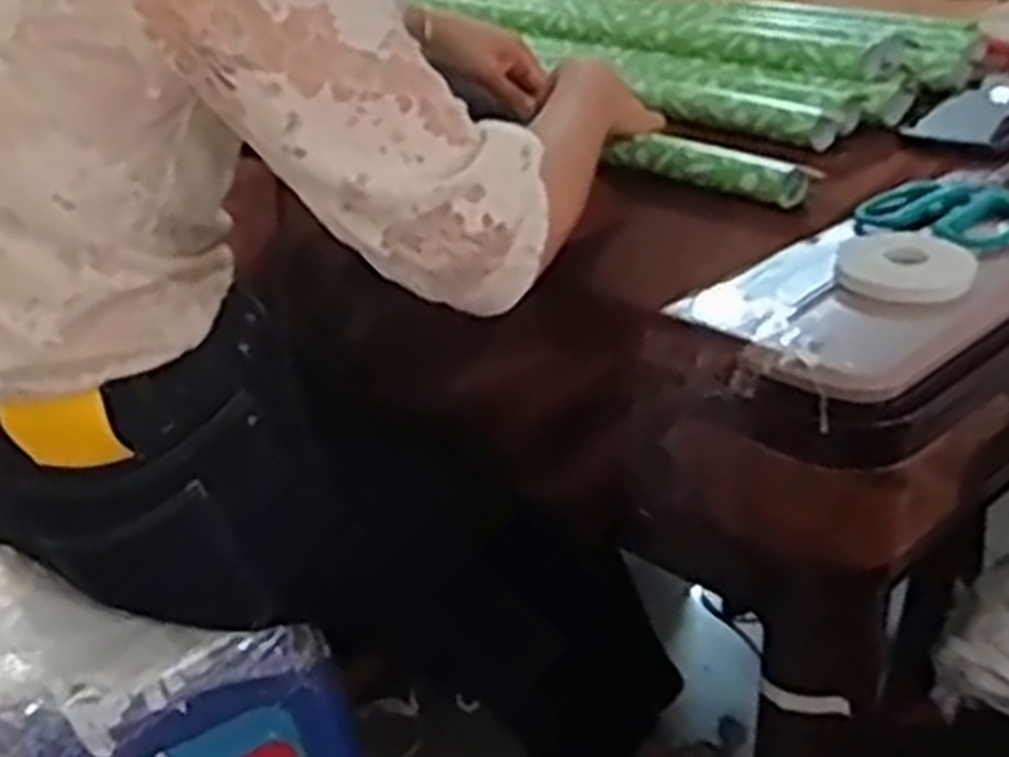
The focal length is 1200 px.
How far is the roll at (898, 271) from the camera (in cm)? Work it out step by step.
Edges: (834, 265), (978, 265)
True size ~ 8.4 cm
Size in pixels = 978 - 834 = 144 px
Depth = focal length * true size / size in pixels = 1200 * 8.4 / 144 = 70.0 cm
